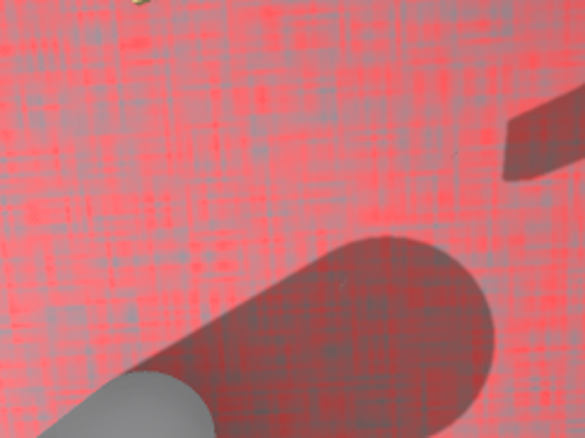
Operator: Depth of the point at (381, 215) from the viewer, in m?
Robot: approx. 0.22 meters
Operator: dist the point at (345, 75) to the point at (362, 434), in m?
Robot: approx. 0.13 meters
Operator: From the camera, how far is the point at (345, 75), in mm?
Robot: approx. 215 millimeters
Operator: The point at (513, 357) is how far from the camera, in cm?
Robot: approx. 23 centimeters
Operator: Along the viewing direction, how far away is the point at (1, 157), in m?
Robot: approx. 0.22 meters
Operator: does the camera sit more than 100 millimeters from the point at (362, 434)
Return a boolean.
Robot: true
